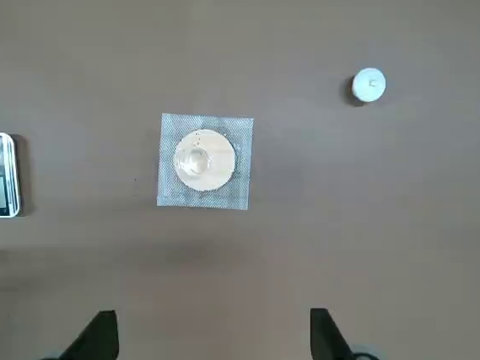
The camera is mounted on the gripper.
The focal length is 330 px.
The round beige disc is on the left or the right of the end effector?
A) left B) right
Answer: A
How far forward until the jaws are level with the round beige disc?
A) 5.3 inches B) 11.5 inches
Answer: B
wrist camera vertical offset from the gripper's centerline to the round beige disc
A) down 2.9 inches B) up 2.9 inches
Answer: B
